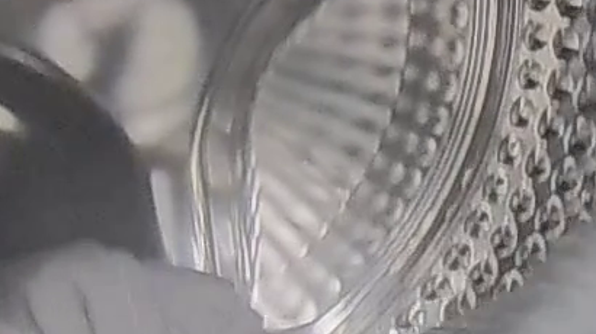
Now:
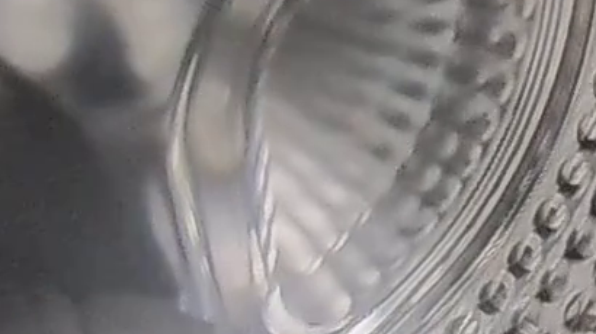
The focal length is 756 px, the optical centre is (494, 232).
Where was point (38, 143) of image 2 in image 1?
[88, 148]
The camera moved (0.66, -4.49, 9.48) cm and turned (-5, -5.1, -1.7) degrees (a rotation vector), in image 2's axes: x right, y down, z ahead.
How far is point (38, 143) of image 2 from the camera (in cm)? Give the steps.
Same point in image 1: (88, 148)
Lens distortion: too large to triangulate
Depth by eye ≈ 27.4 cm
